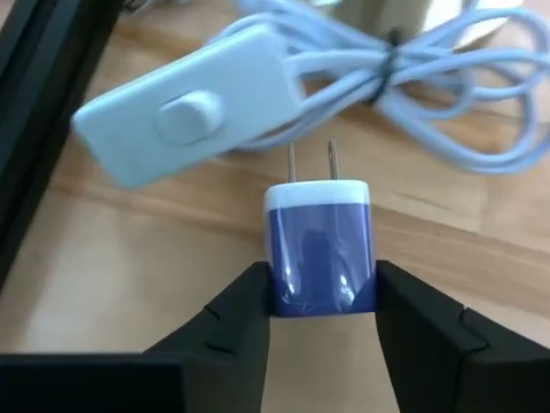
Q: Quick one: depth of the small blue-and-white two-prong plug adapter near (320,248)?
A: The small blue-and-white two-prong plug adapter near (320,248) has a depth from the camera of 9.3 centimeters.
Q: How far from the small blue-and-white two-prong plug adapter near (320,248) is the surface at (361,321)?
A: Straight-line distance, the surface at (361,321) to the small blue-and-white two-prong plug adapter near (320,248): 4.3 centimeters.
Q: How far does the camera sit from the surface at (228,233)?
A: The range from the camera to the surface at (228,233) is 12.7 centimeters.
Q: What's the as-the-crow-flies distance from the surface at (228,233) to the surface at (213,233)?
A: The real-world distance between the surface at (228,233) and the surface at (213,233) is approximately 0.5 centimeters.
Q: how far is it the surface at (245,140) to the surface at (109,279)
A: The actual distance between the surface at (245,140) and the surface at (109,279) is close to 6.7 centimeters.
Q: How much farther than the surface at (339,244) is the surface at (361,321) from the camera?
A: The distance from the camera to the surface at (361,321) exceeds that to the surface at (339,244) by 2.8 centimeters.
